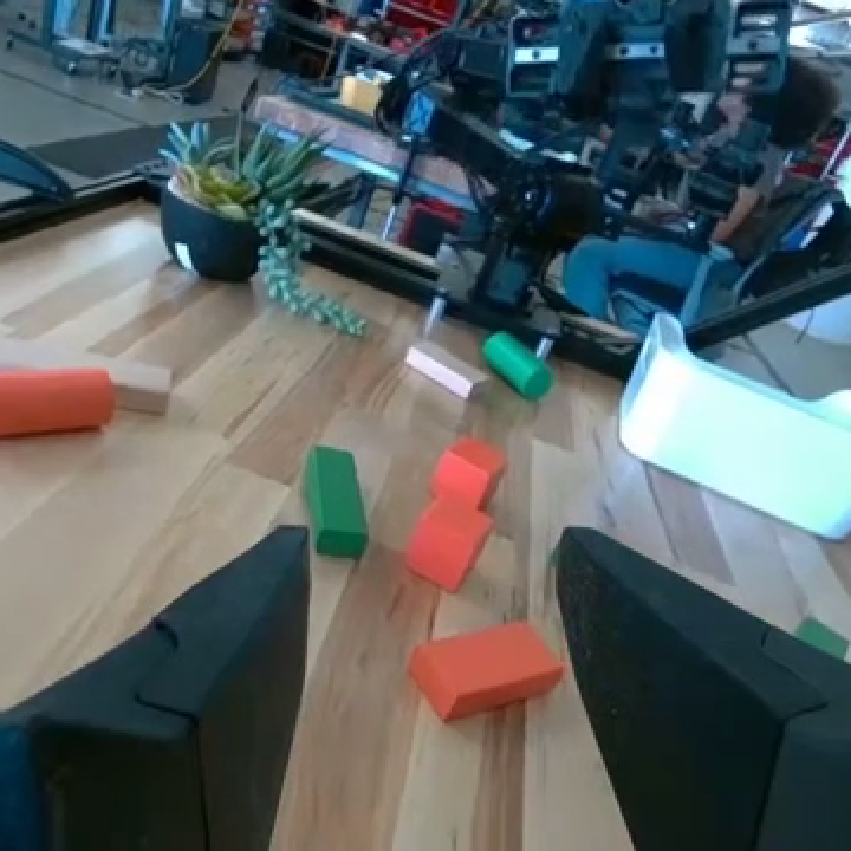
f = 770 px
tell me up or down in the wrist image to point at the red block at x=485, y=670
down
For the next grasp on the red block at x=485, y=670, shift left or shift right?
right
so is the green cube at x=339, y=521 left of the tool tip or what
Yes.
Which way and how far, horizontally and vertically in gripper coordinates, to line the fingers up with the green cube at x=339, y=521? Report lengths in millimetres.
left 29, down 110
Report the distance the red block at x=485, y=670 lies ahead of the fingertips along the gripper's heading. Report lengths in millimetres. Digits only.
162
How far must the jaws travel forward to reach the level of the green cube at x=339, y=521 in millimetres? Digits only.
235
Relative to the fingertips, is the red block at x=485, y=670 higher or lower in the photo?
Lower.
